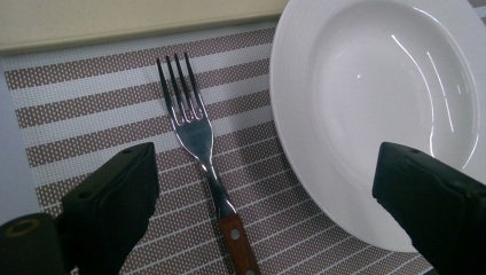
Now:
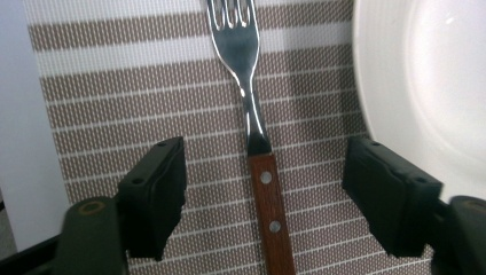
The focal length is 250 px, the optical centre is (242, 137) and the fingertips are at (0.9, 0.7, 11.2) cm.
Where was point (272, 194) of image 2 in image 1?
[242, 247]
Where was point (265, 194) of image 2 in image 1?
[237, 248]
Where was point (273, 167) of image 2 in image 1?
[239, 224]
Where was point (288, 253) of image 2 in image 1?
out of view
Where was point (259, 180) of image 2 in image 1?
[230, 237]
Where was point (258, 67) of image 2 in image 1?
[214, 147]
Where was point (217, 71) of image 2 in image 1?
[183, 156]
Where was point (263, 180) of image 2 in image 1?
[233, 236]
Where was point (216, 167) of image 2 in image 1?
[193, 234]
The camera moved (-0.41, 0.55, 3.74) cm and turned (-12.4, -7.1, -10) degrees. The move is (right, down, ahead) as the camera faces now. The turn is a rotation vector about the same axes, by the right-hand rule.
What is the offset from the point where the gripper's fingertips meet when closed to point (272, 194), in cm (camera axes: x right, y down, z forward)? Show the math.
Same point in image 1: (242, 247)
Lens distortion: small
Corrected for the turn = (242, 247) rotated by (12.4, 7.1, 10) degrees = (259, 189)
Shift in x = 259 - 272 = -13 px
Pixels from centre = 259 - 242 = 17 px
Depth = (focal length * move right - pixels from centre * move ahead) / shift = (250 * (-0.41) - 17 * 3.74) / (-13) = (-102.5 - 63.58) / (-13) = -166.08 / (-13) = 12.8 cm
Right of the camera = (x - centre x) * depth / focal length = (272 - 242) * 12.8 / 250 = 1.5 cm
Down from the camera = (y - centre y) * depth / focal length = (194 - 137) * 12.8 / 250 = 2.9 cm
Offset = (right, down, depth) - fingertips = (1.5, 2.9, 12.8) - (0.9, 0.7, 11.2) = (0.6, 2.2, 1.6) cm
Between the fingers? no
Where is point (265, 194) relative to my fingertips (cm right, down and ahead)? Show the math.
Same point in image 1: (237, 248)
Lens distortion: small
Corrected for the turn = (237, 248) rotated by (12.4, 7.1, 10) degrees = (254, 189)
Shift in x = 254 - 265 = -11 px
Pixels from centre = 254 - 242 = 12 px
Depth = (focal length * move right - pixels from centre * move ahead) / shift = (250 * (-0.41) - 12 * 3.74) / (-11) = (-102.5 - 44.88) / (-11) = -147.38 / (-11) = 13.4 cm
Right of the camera = (x - centre x) * depth / focal length = (265 - 242) * 13.4 / 250 = 1.2 cm
Down from the camera = (y - centre y) * depth / focal length = (194 - 137) * 13.4 / 250 = 3.1 cm
Offset = (right, down, depth) - fingertips = (1.2, 3.1, 13.4) - (0.9, 0.7, 11.2) = (0.3, 2.4, 2.2) cm
Between the fingers? no
